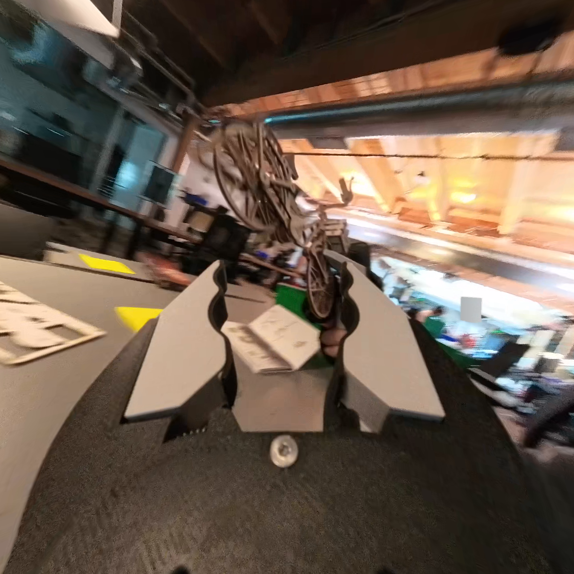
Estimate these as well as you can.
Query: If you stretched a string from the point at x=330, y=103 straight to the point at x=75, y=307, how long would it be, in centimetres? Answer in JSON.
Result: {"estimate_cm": 356.9}
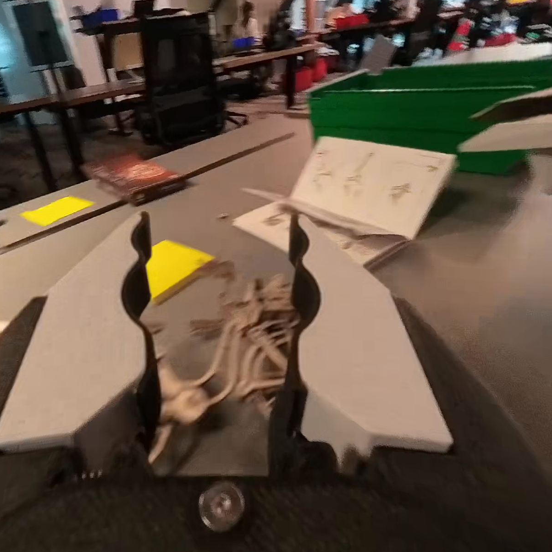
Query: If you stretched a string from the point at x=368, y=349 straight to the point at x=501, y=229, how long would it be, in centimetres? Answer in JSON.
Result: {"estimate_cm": 35.7}
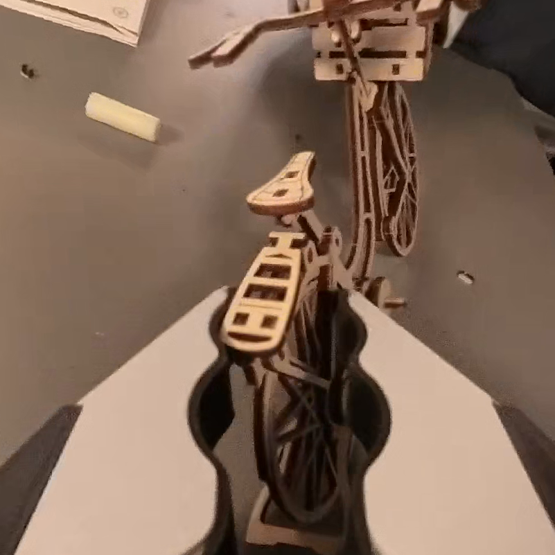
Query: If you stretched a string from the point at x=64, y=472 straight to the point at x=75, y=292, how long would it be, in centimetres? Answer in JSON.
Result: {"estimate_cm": 11.2}
